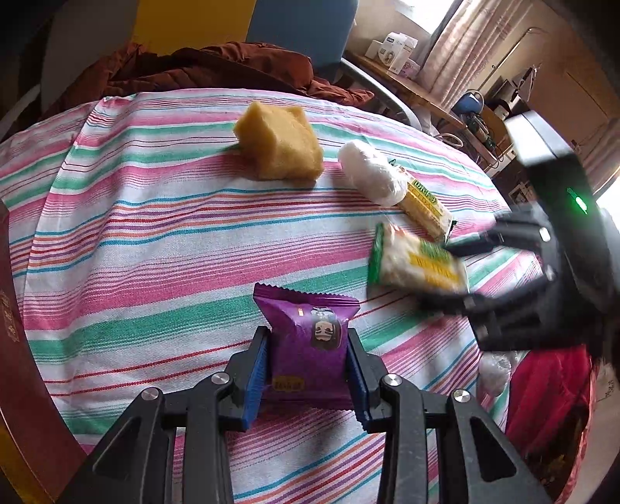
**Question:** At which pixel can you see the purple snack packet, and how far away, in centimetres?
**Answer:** (302,309), 11.2 centimeters

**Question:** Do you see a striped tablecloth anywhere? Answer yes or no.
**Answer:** yes

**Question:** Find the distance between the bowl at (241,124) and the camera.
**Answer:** no bowl visible

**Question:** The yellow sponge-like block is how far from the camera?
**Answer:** ~15.5 centimeters

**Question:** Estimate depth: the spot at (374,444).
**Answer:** ~10.8 centimeters

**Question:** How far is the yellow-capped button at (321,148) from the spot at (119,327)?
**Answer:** not in view

